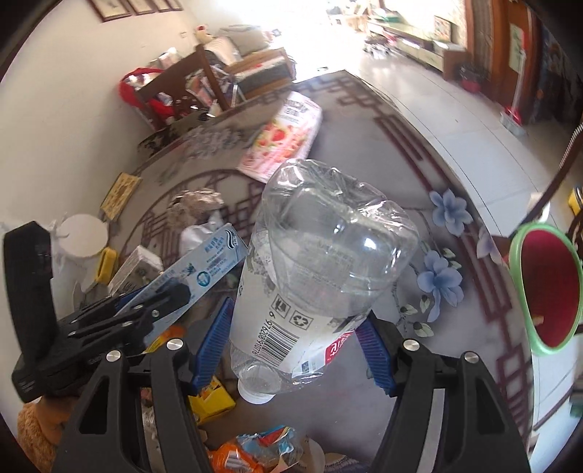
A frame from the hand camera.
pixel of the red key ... No red key in view
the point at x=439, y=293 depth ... 19.2 centimeters
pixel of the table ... x=400, y=152
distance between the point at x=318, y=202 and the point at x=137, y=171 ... 75.2 centimeters
